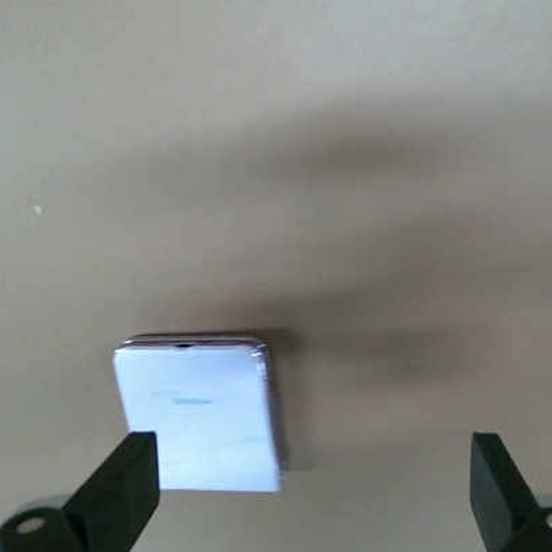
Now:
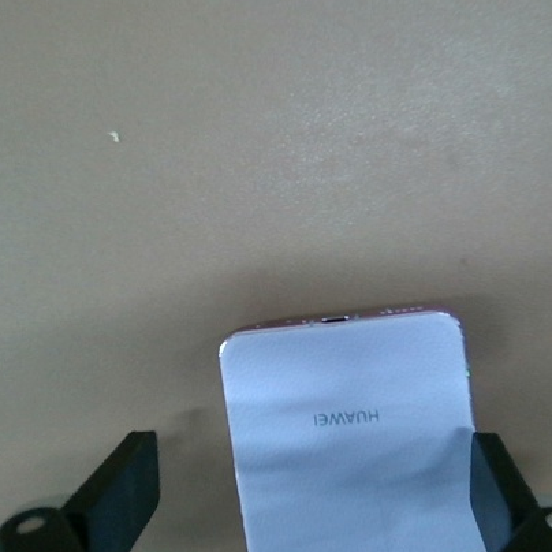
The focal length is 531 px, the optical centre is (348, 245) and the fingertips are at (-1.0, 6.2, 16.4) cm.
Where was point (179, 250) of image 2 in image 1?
[87, 288]
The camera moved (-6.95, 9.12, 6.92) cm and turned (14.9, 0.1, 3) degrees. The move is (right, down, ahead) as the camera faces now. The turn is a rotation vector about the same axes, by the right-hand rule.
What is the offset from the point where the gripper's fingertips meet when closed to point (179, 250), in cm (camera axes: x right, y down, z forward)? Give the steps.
In image 1: (87, 288)
Lens distortion: small
Without the rotation = (87, 288) rotated by (-14.9, -0.1, -3) degrees = (76, 448)
Parallax in y = 448 − 250 = 198 px
Pixels from centre = 448 − 245 = 203 px
Depth = (focal length × move down − pixels from centre × move ahead) ÷ parallax = (531 × 9.12 − 203 × 6.92) ÷ 198 = (4842.72 − 1404.76) ÷ 198 = 3437.96 ÷ 198 = 17.4 cm
Right of the camera = (x − centre x) × depth ÷ focal length = (179 − 348) × 17.4 ÷ 531 = -5.5 cm
Down from the camera = (y − centre y) × depth ÷ focal length = (250 − 245) × 17.4 ÷ 531 = 0.2 cm
From the fingertips = (right, down, depth) − fingertips = (-5.5, 0.2, 17.4) − (-1.0, 6.2, 16.4) = (-4.5, -6.0, 1.0) cm
Would closing now pinch that exact spot? no
